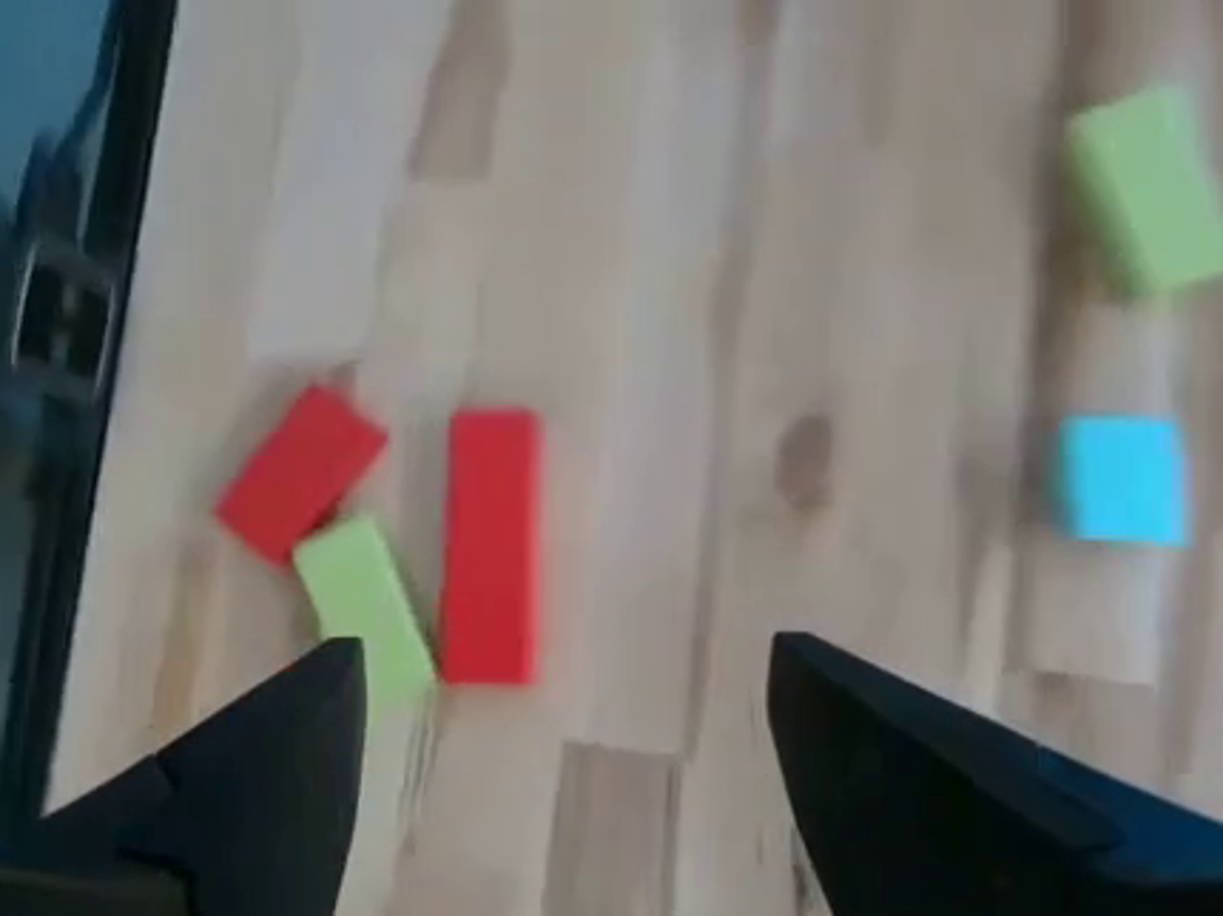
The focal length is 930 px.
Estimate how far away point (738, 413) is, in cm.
31.2
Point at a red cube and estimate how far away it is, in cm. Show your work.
Pixel: (300, 467)
Opposite edges: (245, 545), (355, 404)
Span in the image = √((355 − 245)² + (545 − 404)²) = 179 px
True span ≈ 6.3 cm
Depth = focal length × true span ÷ span in the image = 930 × 6.3 ÷ 179 = 32.7 cm
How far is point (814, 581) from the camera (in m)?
0.303
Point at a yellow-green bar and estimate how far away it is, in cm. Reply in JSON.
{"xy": [365, 604], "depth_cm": 31.4}
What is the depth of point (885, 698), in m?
0.086
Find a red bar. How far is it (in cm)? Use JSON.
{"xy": [493, 547], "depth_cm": 30.8}
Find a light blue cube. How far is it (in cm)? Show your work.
Pixel: (1124, 476)
Opposite edges: (1120, 416), (1120, 541)
Span in the image = 541 − 416 = 125 px
True span ≈ 3.7 cm
Depth = focal length × true span ÷ span in the image = 930 × 3.7 ÷ 125 = 27.5 cm
